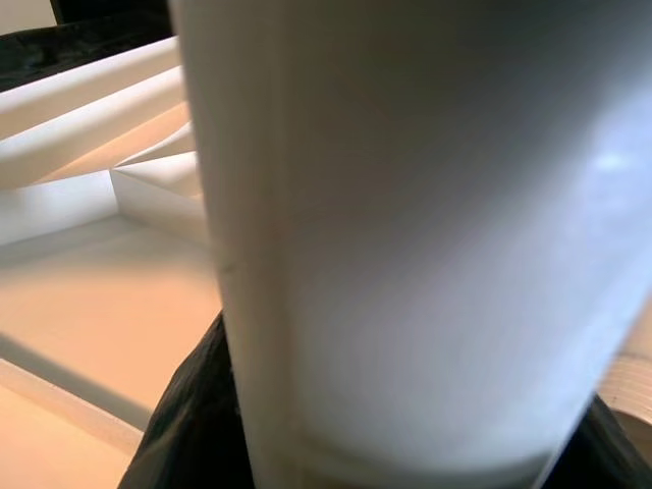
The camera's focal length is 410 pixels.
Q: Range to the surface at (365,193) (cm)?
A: 4.5 centimetres from the camera.
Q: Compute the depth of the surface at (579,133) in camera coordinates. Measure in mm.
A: It's roughly 41 millimetres from the lens.
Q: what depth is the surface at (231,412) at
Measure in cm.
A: I'd say 6.1 centimetres.
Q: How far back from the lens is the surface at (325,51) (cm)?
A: Around 4.0 centimetres.
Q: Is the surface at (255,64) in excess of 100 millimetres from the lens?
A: no
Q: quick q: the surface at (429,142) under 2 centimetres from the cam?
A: no
